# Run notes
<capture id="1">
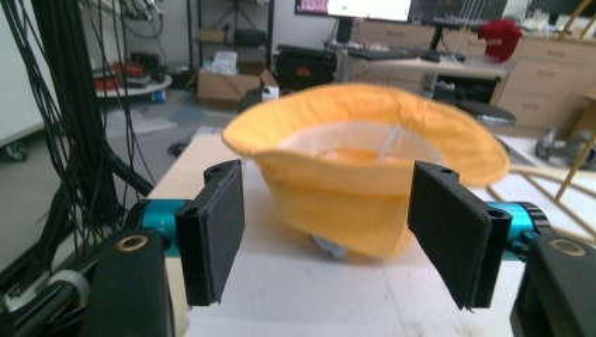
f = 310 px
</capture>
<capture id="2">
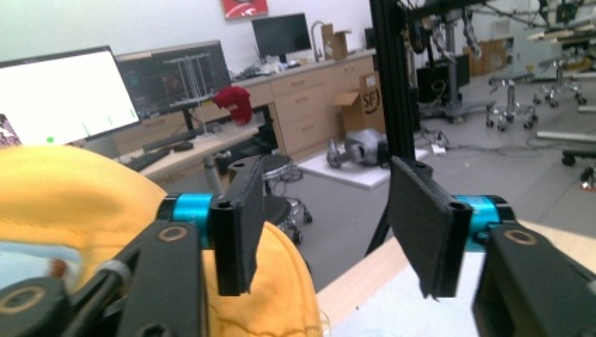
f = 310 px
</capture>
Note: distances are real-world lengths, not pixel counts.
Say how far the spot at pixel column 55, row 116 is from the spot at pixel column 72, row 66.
22 cm
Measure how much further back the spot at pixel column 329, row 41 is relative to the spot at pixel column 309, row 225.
115 cm
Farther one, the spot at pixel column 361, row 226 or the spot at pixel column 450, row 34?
the spot at pixel column 450, row 34
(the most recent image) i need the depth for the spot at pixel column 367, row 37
375 cm
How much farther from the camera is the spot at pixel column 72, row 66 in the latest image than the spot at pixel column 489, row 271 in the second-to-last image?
119 cm
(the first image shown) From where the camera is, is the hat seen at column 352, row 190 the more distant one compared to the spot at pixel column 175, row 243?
yes
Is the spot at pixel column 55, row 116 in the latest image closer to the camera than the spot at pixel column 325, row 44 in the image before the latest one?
yes
